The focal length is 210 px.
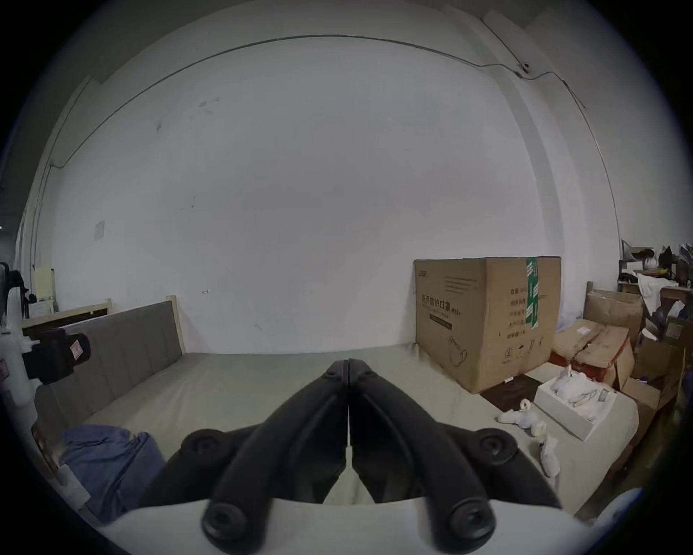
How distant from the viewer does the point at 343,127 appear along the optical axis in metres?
1.073

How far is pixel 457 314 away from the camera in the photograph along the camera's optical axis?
740mm

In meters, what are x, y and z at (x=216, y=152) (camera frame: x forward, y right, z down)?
(1.012, -0.863, -0.828)

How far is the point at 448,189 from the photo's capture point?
3.765 feet

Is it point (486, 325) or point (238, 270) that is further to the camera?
point (238, 270)

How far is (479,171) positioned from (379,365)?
146.2 centimetres

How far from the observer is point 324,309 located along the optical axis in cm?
113.3

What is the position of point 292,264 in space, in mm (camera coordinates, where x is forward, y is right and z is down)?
(1104, -300, -72)

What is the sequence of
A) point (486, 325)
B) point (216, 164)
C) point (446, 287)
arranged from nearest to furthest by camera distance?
point (486, 325)
point (446, 287)
point (216, 164)

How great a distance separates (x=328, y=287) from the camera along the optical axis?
3.704ft

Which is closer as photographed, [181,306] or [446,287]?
[446,287]

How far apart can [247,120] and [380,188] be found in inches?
40.79

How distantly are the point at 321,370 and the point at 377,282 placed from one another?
1.857 feet

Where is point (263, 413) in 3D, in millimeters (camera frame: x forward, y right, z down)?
(569, -287, 469)

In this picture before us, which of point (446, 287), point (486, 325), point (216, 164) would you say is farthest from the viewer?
point (216, 164)

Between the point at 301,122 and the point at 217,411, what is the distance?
1.573 m

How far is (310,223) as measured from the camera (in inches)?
43.31

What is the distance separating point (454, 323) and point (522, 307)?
289mm

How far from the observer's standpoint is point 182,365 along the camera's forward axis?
2.821 ft

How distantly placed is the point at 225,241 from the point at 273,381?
2.697 feet

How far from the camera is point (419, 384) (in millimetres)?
720

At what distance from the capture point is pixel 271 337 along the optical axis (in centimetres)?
111.3

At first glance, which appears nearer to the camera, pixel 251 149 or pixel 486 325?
pixel 486 325
